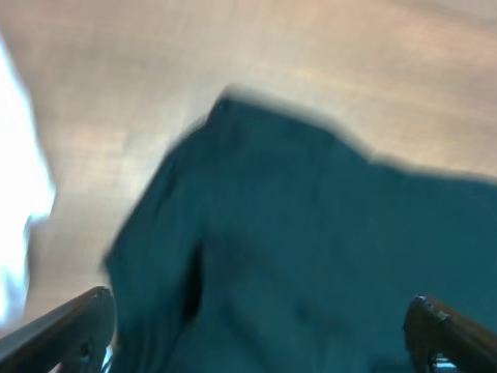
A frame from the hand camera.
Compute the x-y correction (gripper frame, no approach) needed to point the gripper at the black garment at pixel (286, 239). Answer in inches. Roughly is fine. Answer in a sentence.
Move 1 in to the right and 4 in down.
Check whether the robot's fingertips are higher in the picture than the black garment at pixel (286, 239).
No.
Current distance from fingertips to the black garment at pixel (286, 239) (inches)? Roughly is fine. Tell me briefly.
Something like 8 in.
